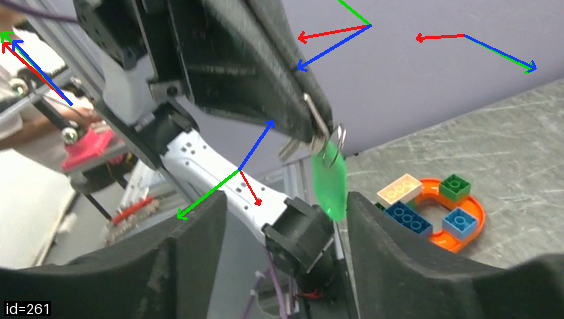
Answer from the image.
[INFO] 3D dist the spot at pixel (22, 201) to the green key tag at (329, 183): 3.040 metres.
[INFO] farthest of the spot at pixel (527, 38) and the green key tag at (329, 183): The spot at pixel (527, 38).
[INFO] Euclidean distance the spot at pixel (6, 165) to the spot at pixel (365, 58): 2.824 metres.
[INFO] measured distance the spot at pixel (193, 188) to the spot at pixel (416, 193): 0.470 metres.
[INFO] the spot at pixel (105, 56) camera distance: 0.343 metres.
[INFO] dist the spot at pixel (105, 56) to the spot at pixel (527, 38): 0.707 metres.
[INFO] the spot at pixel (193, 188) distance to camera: 0.757 metres.
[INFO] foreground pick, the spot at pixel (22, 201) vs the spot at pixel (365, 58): The spot at pixel (365, 58).
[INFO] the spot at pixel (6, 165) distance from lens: 2.489 metres.
